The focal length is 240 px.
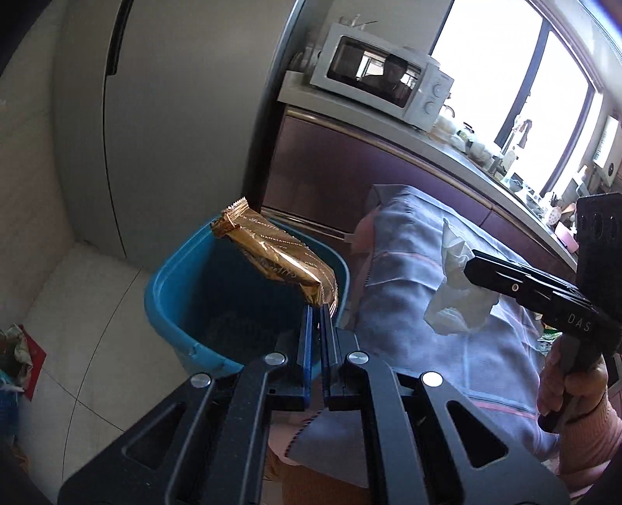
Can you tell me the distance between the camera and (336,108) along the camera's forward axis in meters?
0.514

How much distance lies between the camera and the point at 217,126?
0.472m

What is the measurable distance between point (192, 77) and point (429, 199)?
585 mm

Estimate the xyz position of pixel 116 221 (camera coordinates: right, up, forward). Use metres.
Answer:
(-0.756, 0.114, 0.682)

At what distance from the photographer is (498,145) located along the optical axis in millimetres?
1026

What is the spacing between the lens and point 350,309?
26.5cm

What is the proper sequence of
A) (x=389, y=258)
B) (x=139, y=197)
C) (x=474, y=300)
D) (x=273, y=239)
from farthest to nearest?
(x=139, y=197) → (x=389, y=258) → (x=474, y=300) → (x=273, y=239)

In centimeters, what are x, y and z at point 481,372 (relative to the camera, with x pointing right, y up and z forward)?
(16.6, -12.0, 17.0)

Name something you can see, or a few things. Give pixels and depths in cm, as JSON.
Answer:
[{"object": "gold wrapper", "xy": [278, 255], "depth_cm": 12.1}, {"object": "blue bin", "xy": [170, 295], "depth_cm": 22.6}]

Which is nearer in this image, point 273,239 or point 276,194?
point 273,239

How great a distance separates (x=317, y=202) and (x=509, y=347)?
1.996ft

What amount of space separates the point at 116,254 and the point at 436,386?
1193 mm

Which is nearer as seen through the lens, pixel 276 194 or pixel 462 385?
pixel 462 385

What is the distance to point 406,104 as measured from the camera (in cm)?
63.0

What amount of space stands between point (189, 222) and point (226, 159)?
0.254 m

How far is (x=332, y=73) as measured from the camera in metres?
0.607

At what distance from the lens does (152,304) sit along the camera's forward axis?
0.176m

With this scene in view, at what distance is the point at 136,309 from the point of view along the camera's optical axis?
0.742m
